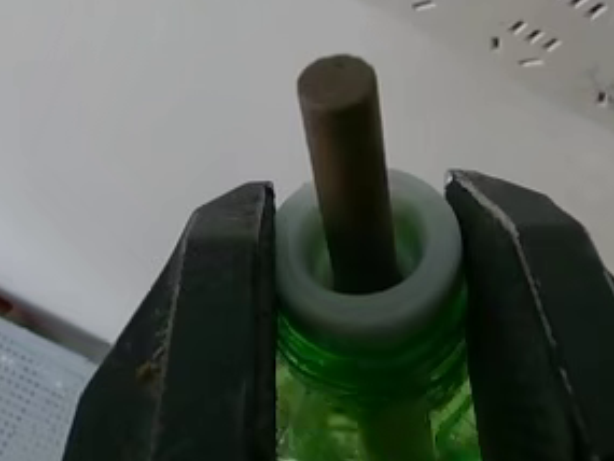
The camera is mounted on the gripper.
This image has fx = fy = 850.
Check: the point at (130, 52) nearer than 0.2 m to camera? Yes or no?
no
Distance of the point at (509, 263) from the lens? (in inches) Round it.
3
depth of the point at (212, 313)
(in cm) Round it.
7
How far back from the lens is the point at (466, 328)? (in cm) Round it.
9
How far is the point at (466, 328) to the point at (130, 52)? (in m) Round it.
0.36
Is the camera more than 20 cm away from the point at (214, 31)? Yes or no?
yes
